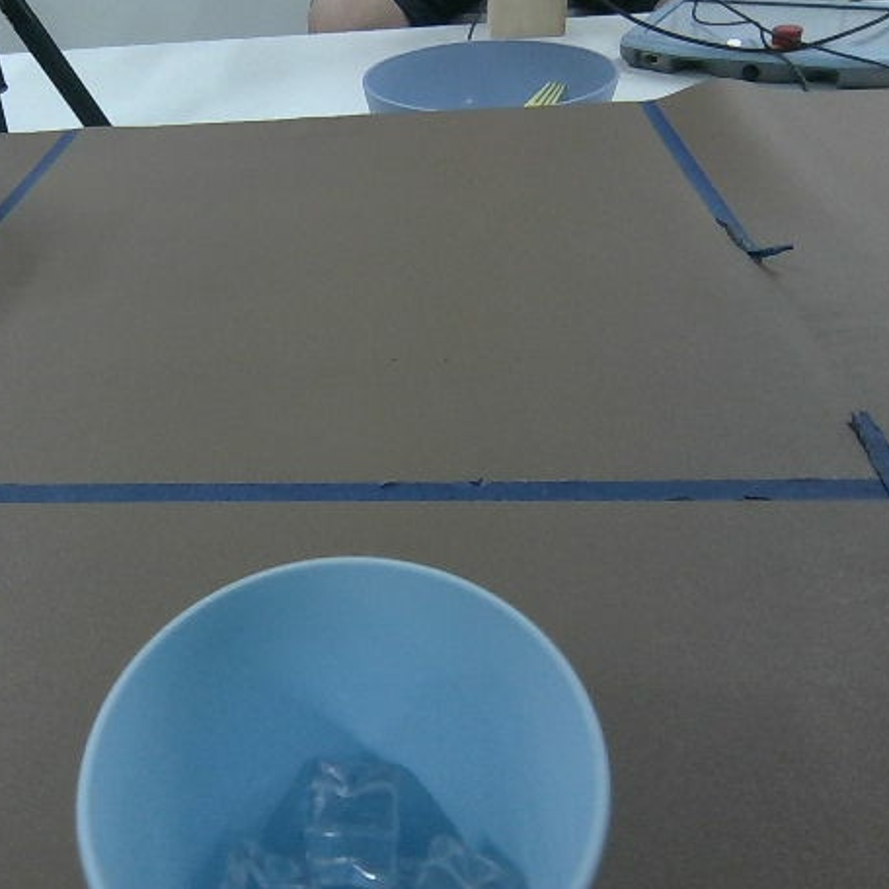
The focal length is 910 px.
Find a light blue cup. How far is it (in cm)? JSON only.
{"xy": [332, 656], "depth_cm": 17.2}
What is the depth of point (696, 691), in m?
0.237
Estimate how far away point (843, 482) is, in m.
0.296
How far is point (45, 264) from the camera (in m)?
0.477
